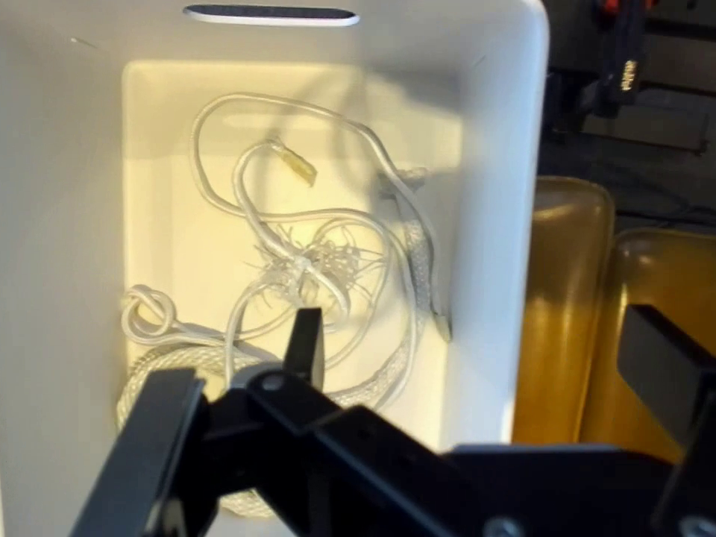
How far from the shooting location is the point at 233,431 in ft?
0.356

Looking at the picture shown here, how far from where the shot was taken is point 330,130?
435 mm

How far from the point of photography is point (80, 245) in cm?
38.4

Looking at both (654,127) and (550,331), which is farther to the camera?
(654,127)

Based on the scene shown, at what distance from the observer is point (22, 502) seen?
33.4 centimetres

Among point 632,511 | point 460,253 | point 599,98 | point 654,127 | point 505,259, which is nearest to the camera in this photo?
point 632,511

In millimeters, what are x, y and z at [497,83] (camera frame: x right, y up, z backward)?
(86, 114, -333)

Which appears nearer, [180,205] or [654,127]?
[180,205]

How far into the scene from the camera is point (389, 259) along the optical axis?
44.3 centimetres

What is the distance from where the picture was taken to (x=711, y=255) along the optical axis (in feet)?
1.435

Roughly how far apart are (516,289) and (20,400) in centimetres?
29.4

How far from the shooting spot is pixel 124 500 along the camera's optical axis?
3.25 inches

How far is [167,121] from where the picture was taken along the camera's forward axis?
17.22 inches

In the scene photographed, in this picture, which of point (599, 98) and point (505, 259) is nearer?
point (505, 259)

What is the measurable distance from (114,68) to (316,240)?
19.6 cm

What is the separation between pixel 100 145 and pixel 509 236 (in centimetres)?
29.5

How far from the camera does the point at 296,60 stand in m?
0.419

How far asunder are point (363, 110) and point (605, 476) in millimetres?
380

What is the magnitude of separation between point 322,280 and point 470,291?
124mm

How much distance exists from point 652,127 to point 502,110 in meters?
0.878

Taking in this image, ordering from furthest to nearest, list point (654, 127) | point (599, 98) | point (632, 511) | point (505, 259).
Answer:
point (654, 127)
point (599, 98)
point (505, 259)
point (632, 511)

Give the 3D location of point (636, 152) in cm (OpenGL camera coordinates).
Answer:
(55.8, 23.3, -108.0)

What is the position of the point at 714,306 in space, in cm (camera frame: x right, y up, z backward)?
(29.1, -3.1, -43.8)
